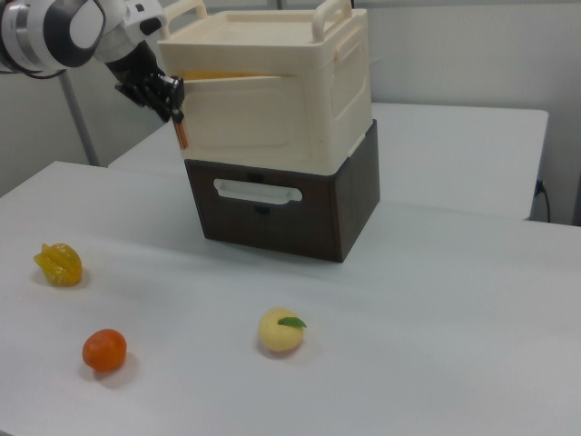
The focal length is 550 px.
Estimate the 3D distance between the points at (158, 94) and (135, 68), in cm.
7.4
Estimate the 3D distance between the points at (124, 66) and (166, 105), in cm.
11.6
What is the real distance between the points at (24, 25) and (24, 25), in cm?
0.2
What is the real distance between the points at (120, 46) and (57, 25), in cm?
13.4
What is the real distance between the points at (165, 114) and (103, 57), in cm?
19.0
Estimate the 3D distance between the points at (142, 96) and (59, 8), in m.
0.256
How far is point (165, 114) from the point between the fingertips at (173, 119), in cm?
1.7
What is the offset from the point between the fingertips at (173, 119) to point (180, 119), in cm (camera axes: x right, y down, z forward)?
1.6, 0.4, -2.0
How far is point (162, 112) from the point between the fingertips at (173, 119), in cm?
2.6
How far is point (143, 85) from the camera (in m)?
0.938
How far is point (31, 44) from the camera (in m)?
0.720
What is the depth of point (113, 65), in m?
0.870
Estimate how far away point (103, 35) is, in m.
0.813
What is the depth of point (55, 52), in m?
0.721
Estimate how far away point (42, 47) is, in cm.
71.6
